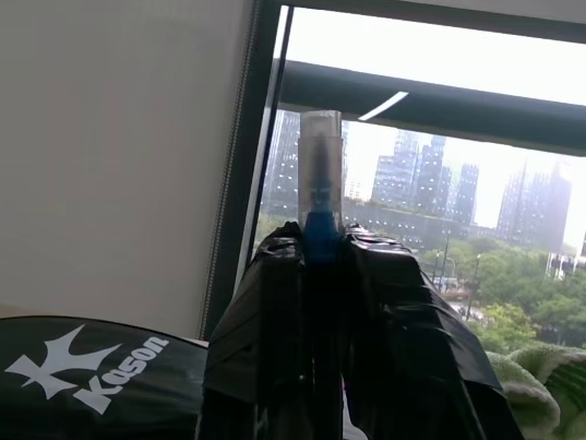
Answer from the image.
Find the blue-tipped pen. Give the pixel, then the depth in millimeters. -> column 320, row 189, 90 mm
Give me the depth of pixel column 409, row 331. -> 62 mm
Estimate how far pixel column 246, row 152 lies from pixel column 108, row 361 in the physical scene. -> 446 mm
